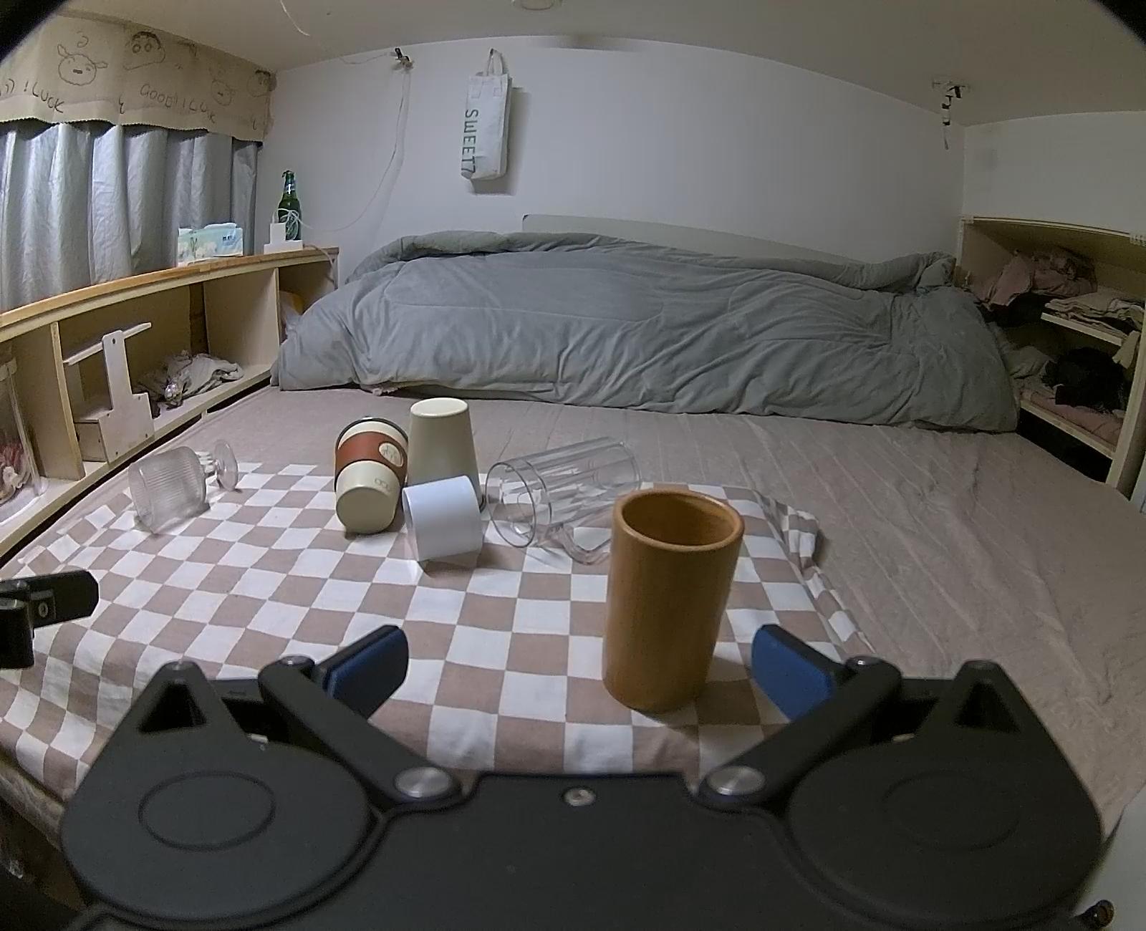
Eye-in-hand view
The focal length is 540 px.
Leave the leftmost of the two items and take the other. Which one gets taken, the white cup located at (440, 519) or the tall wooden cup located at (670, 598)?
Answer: the tall wooden cup
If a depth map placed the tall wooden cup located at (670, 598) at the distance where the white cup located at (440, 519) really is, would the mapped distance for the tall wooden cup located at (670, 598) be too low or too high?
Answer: too high
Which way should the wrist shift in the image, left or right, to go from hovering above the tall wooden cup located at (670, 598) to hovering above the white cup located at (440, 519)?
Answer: left
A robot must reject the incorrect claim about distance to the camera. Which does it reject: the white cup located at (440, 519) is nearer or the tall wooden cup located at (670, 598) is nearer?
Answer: the white cup is nearer
